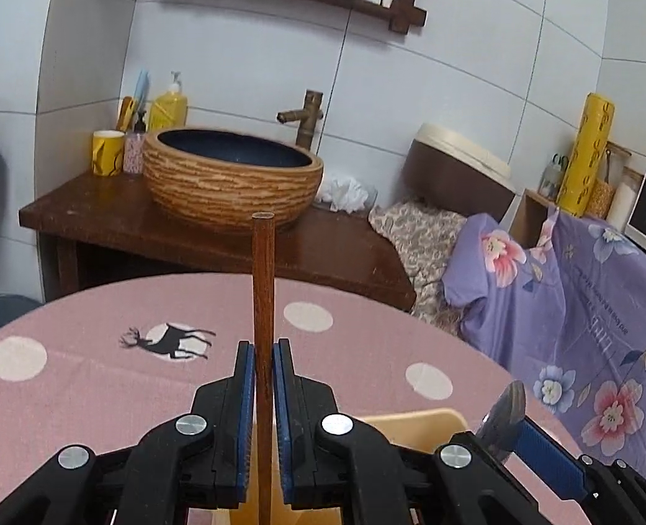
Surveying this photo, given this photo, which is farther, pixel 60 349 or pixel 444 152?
pixel 444 152

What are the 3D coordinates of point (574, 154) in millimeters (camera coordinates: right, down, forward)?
(742, -298, 894)

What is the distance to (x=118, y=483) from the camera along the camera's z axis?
2.32 inches

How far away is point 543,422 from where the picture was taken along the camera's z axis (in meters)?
0.441

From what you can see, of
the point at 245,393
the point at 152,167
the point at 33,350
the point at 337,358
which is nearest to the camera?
the point at 245,393

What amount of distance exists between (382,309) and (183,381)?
345 millimetres

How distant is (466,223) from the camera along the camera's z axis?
0.770m

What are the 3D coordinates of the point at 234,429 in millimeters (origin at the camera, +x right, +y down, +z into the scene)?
(-19, 38, 78)

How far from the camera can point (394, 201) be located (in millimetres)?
1114

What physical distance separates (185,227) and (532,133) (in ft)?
3.491

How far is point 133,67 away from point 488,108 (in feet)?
3.415

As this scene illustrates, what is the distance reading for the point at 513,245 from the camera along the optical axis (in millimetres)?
716

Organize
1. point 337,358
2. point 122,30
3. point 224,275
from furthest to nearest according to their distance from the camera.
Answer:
point 122,30
point 224,275
point 337,358

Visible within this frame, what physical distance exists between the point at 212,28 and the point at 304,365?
896mm

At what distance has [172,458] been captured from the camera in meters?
0.064

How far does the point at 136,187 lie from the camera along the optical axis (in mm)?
801

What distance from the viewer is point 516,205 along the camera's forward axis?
1.152 m

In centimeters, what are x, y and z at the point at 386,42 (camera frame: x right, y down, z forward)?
(19.3, -59.2, 90.8)

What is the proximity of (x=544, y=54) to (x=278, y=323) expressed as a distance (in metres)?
1.147

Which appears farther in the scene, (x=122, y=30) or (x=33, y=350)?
(x=122, y=30)

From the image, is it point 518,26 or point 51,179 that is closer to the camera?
point 51,179

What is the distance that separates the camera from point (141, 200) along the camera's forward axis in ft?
2.431

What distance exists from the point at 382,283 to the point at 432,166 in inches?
13.80
